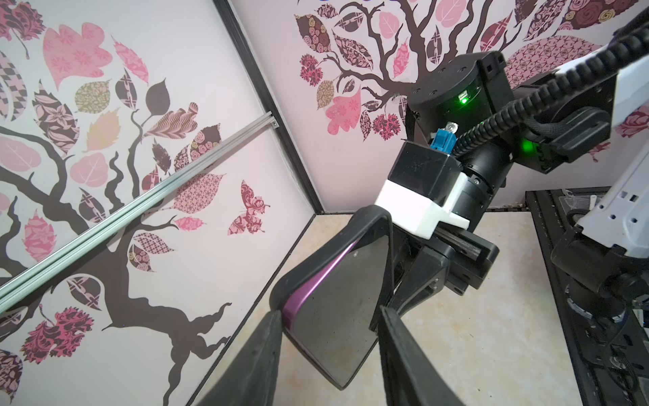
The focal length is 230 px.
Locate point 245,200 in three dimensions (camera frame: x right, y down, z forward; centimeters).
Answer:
(-28.2, 2.3, 77.7)

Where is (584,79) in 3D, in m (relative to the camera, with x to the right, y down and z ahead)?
(0.110, -0.045, 0.096)

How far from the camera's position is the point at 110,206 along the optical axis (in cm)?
48.6

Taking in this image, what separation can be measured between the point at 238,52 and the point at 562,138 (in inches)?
34.08

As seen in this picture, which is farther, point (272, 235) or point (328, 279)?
point (272, 235)

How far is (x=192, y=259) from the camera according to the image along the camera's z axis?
2.038 feet

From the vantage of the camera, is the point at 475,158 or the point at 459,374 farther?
the point at 459,374

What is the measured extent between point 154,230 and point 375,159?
663 millimetres

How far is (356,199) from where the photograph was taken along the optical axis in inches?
36.67

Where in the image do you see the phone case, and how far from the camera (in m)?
(318, 256), 0.102 m

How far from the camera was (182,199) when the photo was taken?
1.997 feet

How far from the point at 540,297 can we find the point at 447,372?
0.224 m

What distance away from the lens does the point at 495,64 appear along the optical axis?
0.596 feet

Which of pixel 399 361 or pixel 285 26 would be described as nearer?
pixel 399 361

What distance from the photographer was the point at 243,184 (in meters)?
0.773

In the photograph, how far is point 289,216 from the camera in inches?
36.72

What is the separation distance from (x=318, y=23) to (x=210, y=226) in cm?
62.4

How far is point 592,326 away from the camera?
36.4 centimetres
